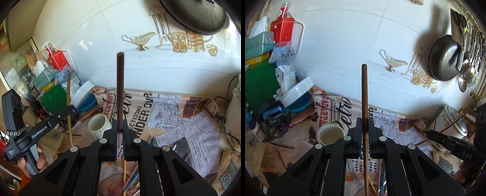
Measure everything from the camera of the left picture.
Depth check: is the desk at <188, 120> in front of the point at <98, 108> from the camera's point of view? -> yes
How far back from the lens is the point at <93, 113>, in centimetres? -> The camera is 54.9 cm from the point at <93, 113>.
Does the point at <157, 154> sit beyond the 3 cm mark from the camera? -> yes
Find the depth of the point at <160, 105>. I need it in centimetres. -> Depth: 41.4 cm.
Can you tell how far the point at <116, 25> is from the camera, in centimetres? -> Approximately 27.0 cm.
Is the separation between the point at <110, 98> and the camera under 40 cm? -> no
